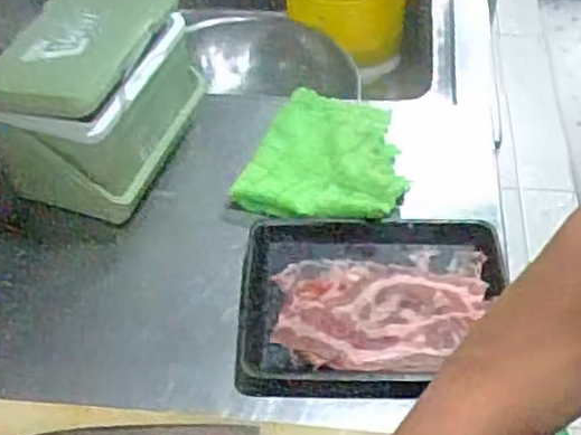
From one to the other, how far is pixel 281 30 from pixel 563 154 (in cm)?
87.3

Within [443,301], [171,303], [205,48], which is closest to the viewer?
[443,301]

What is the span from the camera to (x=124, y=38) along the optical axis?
2.196 ft

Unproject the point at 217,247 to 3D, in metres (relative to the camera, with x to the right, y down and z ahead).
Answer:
(-0.069, 0.029, 0.729)

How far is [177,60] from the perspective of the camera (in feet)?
2.453

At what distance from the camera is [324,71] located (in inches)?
52.07

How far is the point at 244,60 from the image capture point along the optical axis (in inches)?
50.93

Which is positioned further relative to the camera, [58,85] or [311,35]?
[311,35]

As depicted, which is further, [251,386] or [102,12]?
[102,12]

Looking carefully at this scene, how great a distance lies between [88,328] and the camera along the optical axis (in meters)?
0.704

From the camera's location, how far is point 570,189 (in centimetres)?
176.0

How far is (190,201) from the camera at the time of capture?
0.748 metres

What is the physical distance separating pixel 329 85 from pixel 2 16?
1.782 ft

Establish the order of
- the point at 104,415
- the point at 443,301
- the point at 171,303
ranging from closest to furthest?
the point at 104,415, the point at 443,301, the point at 171,303

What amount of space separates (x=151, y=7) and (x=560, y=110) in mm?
1447

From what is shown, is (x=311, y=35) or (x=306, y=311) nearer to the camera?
(x=306, y=311)

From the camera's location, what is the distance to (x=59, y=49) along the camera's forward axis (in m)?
0.658

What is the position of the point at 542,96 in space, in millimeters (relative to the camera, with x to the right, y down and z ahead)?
(645, -310, 1948)

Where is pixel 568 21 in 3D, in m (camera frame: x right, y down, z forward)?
(0.748, -0.528, 2.042)

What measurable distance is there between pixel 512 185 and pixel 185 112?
45.72 inches

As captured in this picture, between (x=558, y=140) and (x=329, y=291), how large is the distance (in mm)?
1367

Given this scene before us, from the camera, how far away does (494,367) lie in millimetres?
390

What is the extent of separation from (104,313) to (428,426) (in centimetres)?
38.8
